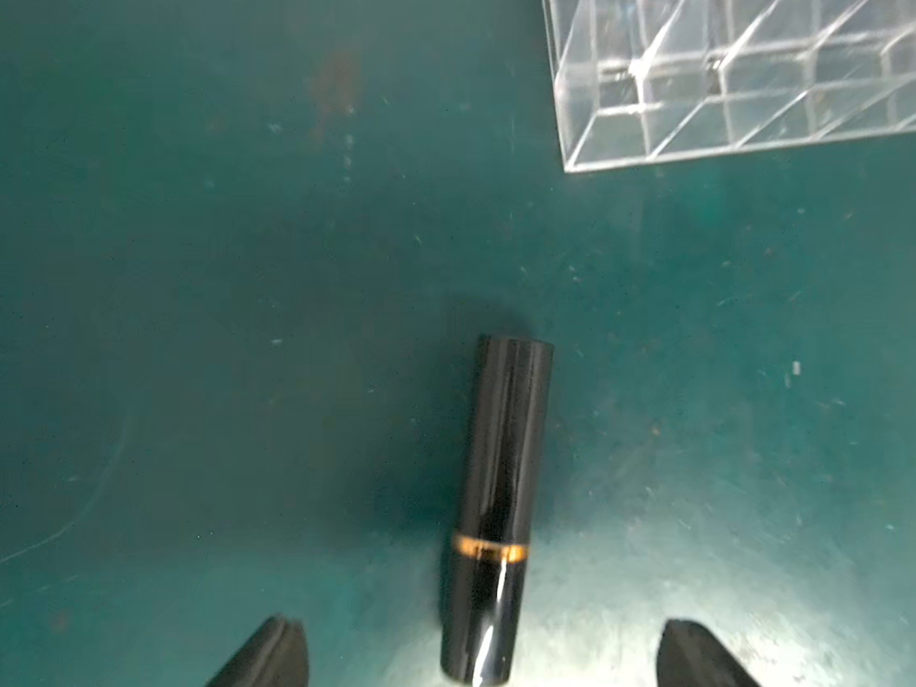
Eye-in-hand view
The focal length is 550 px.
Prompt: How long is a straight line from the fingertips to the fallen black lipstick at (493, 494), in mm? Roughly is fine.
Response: 38 millimetres

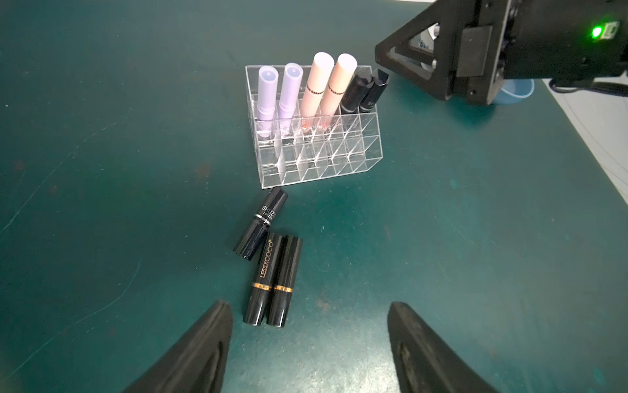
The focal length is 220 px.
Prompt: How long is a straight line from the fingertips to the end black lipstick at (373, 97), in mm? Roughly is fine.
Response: 185 millimetres

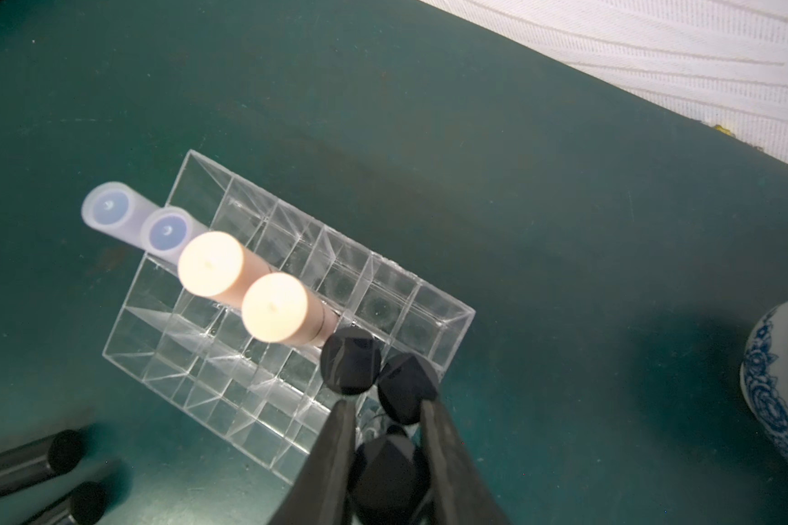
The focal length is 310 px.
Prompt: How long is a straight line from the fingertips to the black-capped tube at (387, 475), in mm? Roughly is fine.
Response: 27 millimetres

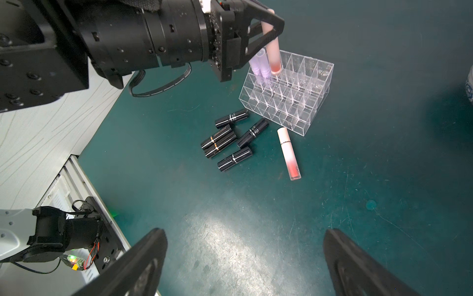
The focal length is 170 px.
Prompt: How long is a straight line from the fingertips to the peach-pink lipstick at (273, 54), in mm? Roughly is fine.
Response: 242 millimetres

